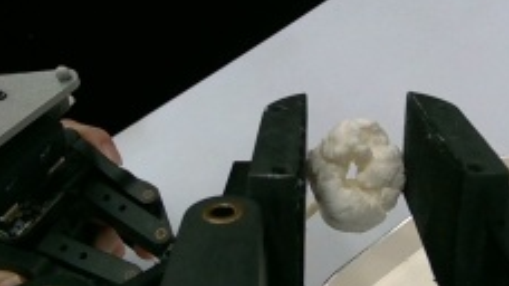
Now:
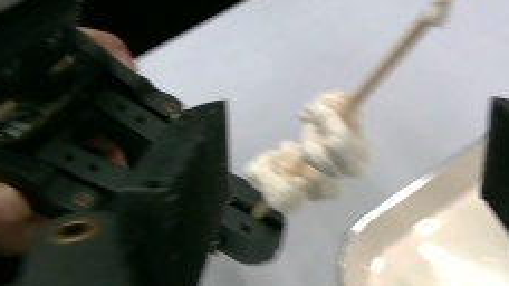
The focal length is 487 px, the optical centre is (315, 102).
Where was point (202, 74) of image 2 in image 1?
[200, 133]
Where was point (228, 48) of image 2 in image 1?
[224, 106]
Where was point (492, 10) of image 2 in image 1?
[455, 64]
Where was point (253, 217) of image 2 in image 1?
out of view
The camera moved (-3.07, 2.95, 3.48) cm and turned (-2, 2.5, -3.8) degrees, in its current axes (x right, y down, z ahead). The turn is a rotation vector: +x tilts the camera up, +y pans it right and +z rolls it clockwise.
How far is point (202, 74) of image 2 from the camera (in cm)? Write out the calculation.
Same point in image 1: (200, 133)
Lens distortion: small
Corrected for the turn = (200, 133) rotated by (2, -2.5, 3.8) degrees = (176, 108)
Shift in y = 108 - 74 = 34 px
Pixels from centre = 108 - 102 = 6 px
Depth = (focal length * move down - pixels from centre * move ahead) / shift = (487 * 2.95 - 6 * 3.48) / 34 = (1436.65 - 20.88) / 34 = 1415.77 / 34 = 41.6 cm
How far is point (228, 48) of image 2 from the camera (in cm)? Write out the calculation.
Same point in image 1: (224, 106)
Lens distortion: small
Corrected for the turn = (224, 106) rotated by (2, -2.5, 3.8) degrees = (202, 82)
Shift in y = 82 - 48 = 34 px
Pixels from centre = 82 - 102 = -20 px
Depth = (focal length * move down - pixels from centre * move ahead) / shift = (487 * 2.95 - (-20) * 3.48) / 34 = (1436.65 - (-69.6)) / 34 = 1506.25 / 34 = 44.3 cm
